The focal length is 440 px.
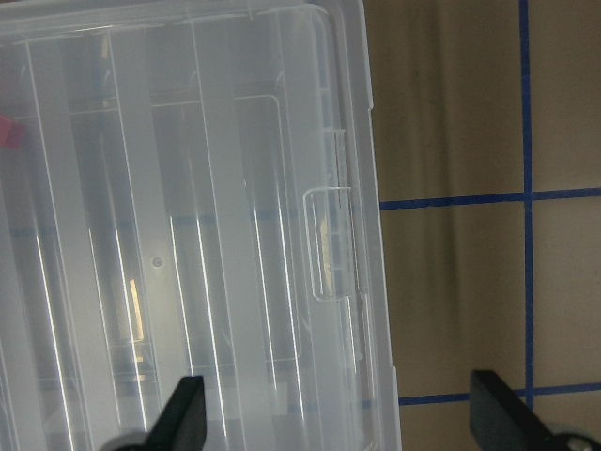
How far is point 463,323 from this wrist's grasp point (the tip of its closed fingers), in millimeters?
412

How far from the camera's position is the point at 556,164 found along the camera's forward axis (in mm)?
505

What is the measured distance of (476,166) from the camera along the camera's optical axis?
0.505 meters

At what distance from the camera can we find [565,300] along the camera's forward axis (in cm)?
52.3

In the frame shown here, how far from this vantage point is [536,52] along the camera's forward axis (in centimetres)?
49.2

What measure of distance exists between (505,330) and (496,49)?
0.328 meters

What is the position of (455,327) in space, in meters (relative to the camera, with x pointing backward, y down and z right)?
(-0.525, 0.122, 0.184)

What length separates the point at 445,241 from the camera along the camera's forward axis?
514 millimetres

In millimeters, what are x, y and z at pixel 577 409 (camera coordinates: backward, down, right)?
(-538, 228, 341)

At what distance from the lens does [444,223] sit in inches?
20.14

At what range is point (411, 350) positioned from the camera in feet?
1.730

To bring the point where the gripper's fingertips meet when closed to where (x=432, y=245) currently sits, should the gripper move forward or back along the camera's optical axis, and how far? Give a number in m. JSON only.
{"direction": "forward", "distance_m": 0.354}

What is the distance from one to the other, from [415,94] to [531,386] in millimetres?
381

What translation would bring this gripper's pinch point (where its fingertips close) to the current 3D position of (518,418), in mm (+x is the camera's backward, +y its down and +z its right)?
(46, -7, 45)

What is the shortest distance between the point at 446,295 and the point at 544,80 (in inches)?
10.65

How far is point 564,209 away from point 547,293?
0.336 ft

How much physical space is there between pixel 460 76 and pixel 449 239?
0.609 feet

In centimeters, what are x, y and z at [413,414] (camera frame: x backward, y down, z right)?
(-53.6, 23.2, 13.6)

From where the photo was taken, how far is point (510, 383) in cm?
53.3

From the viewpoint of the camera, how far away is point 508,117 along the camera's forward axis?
1.638 feet

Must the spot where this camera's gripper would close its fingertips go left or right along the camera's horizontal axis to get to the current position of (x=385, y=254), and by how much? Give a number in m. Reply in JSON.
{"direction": "right", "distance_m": 0.086}

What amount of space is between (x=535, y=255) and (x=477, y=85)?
20.9 cm
